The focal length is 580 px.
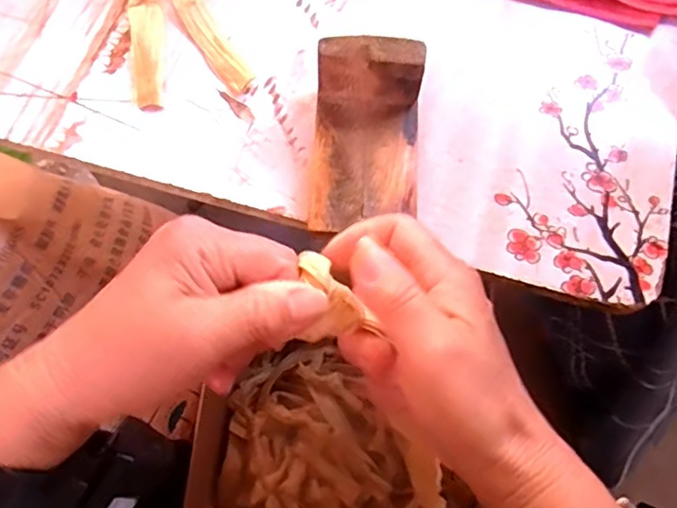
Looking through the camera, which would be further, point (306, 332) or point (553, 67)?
point (553, 67)

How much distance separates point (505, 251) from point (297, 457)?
388mm

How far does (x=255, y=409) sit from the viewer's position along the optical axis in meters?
0.666

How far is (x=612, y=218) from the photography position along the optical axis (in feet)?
1.145

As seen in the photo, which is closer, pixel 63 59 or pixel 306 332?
pixel 306 332

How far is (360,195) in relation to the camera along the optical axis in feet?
1.098

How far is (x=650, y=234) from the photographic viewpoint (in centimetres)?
34.5

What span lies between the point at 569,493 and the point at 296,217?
205 mm

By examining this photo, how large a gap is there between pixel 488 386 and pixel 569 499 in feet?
0.175

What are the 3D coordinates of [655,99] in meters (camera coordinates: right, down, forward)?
(0.211, -0.103, 0.378)

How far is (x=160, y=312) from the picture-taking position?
0.723ft

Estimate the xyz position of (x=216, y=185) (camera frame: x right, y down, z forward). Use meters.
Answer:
(-0.075, -0.042, 0.356)

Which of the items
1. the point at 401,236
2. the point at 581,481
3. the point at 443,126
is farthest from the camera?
the point at 443,126

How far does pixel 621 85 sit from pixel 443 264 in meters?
0.228

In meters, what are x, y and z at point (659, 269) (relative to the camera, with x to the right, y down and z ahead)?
(0.188, 0.009, 0.335)

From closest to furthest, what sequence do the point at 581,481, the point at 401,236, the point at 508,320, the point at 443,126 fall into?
the point at 581,481 < the point at 401,236 < the point at 443,126 < the point at 508,320

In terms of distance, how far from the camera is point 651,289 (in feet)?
1.095

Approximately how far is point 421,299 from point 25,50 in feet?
1.085

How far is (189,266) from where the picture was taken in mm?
229

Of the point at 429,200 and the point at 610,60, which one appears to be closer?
the point at 429,200

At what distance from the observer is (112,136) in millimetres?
367

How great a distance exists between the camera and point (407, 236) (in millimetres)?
261

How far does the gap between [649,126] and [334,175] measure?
21.0 centimetres
